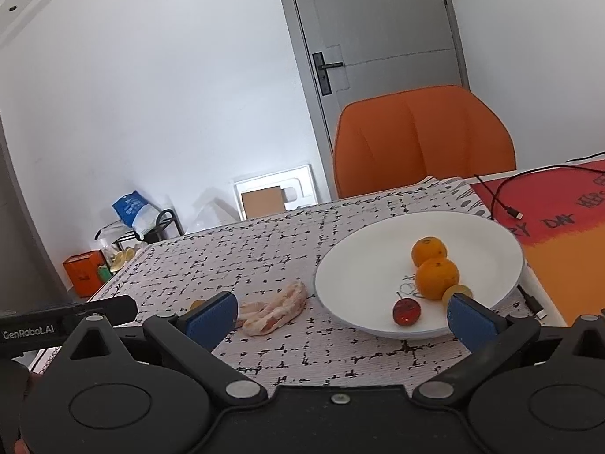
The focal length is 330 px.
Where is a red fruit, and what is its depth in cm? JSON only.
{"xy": [406, 312], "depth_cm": 26.8}
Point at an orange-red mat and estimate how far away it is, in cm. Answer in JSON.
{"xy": [596, 242], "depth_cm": 30.9}
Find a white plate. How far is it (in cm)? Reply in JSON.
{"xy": [362, 260], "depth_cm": 37.0}
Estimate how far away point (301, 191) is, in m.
1.848
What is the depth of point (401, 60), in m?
1.580
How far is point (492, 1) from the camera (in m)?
1.027
